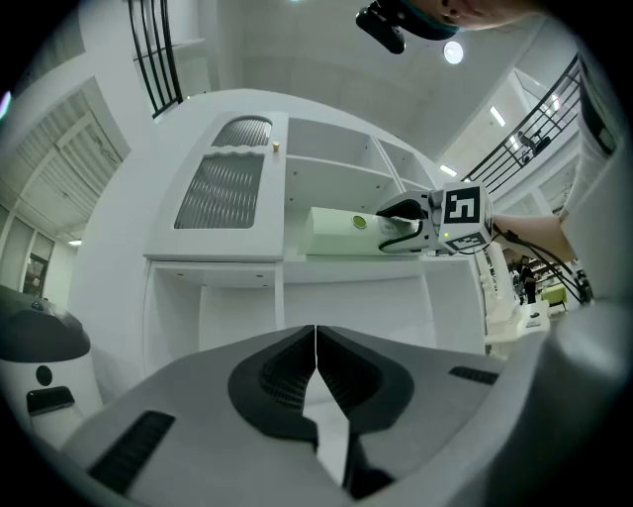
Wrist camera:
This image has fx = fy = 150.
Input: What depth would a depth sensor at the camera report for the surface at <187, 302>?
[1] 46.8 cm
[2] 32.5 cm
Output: [2] 32.5 cm
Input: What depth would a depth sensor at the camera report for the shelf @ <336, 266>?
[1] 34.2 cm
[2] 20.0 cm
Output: [1] 34.2 cm
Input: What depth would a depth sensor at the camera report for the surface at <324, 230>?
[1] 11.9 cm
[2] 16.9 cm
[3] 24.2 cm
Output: [3] 24.2 cm
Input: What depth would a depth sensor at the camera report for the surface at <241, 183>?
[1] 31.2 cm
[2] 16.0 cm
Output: [1] 31.2 cm
